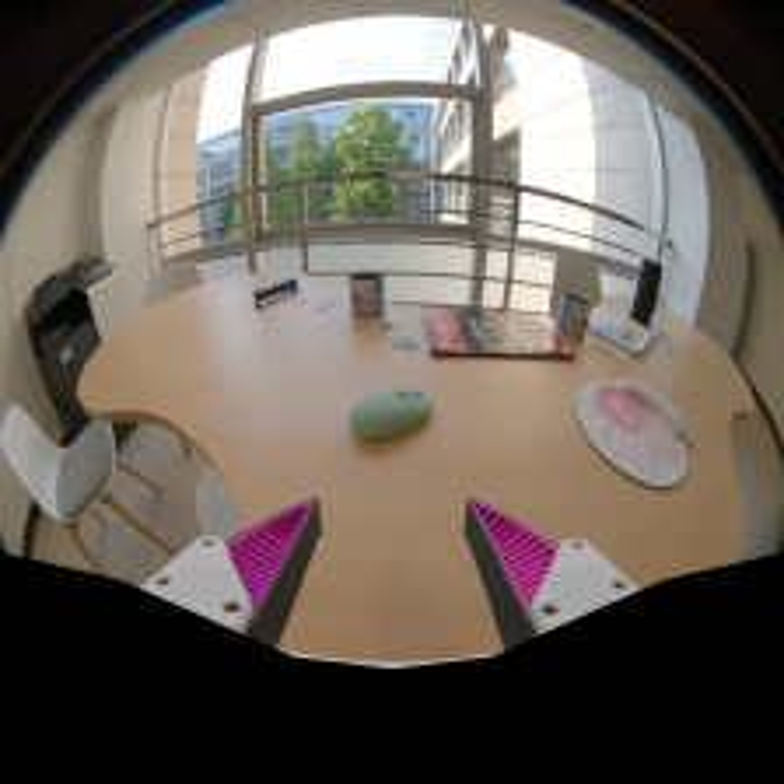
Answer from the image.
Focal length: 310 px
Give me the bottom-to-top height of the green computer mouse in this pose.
In this pose, the height of the green computer mouse is 0.031 metres.

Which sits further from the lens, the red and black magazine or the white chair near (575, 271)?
Between the white chair near (575, 271) and the red and black magazine, the one lying at greater depth is the white chair.

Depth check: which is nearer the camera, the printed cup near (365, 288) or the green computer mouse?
Of the printed cup near (365, 288) and the green computer mouse, nearest the camera position is the green computer mouse.

